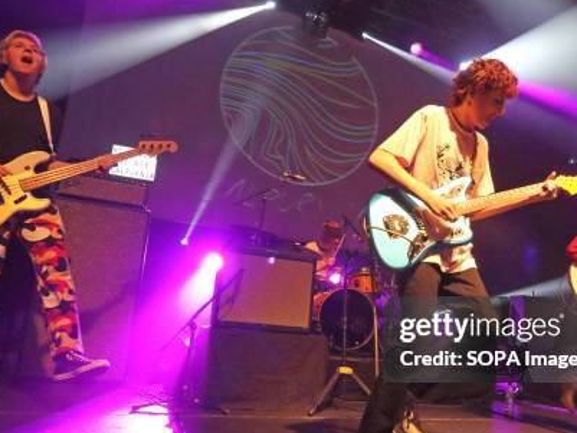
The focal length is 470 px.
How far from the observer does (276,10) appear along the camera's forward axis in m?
6.84

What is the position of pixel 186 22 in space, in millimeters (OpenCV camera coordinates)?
(-1332, -2538, 6343)

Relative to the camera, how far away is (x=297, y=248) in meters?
4.93

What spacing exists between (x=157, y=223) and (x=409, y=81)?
173 inches

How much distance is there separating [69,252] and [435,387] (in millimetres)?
3026

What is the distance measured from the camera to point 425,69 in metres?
7.66

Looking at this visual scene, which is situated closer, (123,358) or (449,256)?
(449,256)

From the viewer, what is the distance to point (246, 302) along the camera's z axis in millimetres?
3808

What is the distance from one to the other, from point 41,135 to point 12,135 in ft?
0.55

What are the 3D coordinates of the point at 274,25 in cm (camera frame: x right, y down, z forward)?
(-19, -267, 672)

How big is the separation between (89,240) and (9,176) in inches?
40.1

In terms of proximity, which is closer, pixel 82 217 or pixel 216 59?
pixel 82 217

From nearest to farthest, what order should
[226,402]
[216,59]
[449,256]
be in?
[449,256] → [226,402] → [216,59]

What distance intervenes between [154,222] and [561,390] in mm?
4958

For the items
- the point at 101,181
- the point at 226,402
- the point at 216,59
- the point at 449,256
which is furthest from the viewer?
the point at 216,59

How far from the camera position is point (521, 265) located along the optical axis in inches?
310

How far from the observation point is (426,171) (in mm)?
2318

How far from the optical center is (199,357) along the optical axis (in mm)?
3651

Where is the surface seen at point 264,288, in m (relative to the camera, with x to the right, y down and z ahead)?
(-0.20, 0.60, 3.90)

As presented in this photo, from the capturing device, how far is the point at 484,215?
2.34 m

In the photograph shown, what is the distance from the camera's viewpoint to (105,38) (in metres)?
5.95

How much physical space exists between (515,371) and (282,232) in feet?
10.6

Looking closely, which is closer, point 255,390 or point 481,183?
point 481,183
